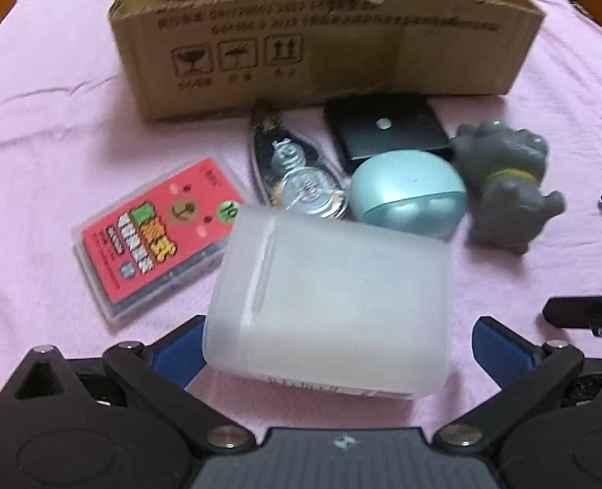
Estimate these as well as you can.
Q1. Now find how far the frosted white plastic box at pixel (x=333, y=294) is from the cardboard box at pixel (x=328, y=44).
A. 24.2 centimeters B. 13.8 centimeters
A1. B

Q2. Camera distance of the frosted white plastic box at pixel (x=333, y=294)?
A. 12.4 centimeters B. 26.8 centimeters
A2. A

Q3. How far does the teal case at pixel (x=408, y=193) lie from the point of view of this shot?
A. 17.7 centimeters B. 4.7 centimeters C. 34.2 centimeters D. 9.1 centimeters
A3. A

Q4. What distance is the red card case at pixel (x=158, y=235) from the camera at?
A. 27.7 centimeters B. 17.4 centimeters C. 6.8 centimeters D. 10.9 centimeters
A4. B

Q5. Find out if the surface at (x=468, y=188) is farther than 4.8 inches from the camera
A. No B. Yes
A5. B

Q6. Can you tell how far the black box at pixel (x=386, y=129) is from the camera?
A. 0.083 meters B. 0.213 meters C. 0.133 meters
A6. B

